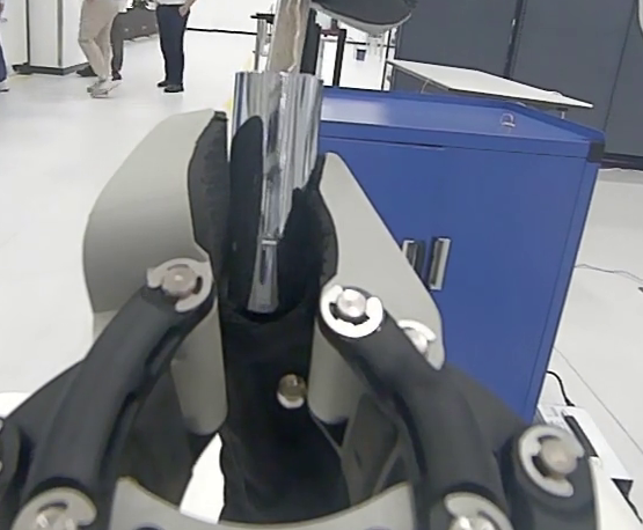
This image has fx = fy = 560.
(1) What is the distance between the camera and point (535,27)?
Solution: 3745mm
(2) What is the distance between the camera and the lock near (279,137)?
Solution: 110mm
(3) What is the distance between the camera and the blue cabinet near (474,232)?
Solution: 1099mm
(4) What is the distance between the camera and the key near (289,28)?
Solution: 117mm
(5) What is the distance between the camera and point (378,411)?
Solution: 85mm
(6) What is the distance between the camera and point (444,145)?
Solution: 1018mm
